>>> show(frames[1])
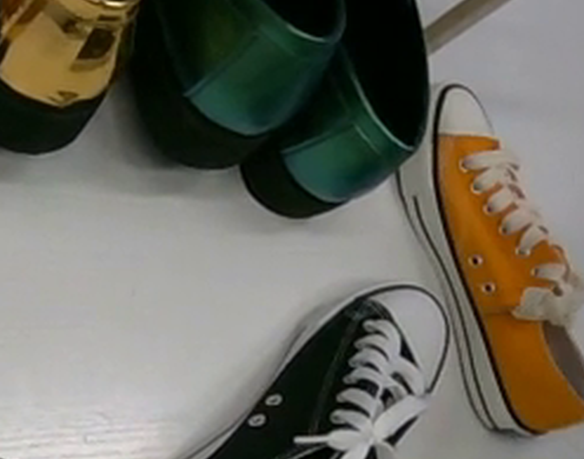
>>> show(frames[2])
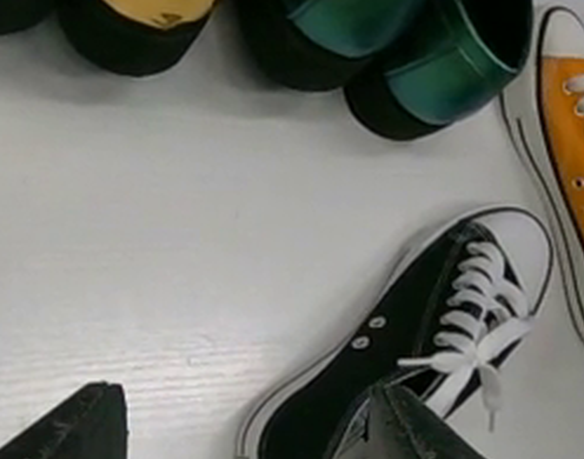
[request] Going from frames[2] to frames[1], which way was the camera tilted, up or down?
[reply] up
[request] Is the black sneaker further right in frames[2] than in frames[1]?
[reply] yes
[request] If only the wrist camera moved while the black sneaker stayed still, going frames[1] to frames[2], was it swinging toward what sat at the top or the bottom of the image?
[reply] the bottom
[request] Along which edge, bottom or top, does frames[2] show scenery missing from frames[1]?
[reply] bottom
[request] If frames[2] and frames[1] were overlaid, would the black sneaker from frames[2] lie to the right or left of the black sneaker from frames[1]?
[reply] right
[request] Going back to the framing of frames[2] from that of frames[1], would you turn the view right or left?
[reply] left
